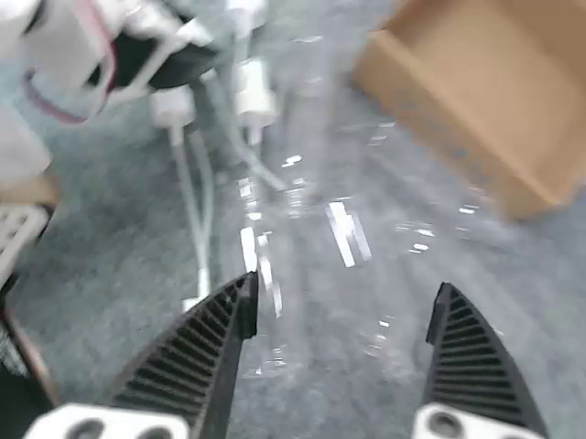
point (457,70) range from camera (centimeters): 32.5
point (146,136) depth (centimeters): 26.8
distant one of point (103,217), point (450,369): point (103,217)
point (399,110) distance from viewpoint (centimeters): 29.1
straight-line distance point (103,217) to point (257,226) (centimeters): 9.3
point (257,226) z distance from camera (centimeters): 26.8
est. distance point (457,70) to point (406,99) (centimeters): 7.7
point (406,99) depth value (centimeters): 28.0
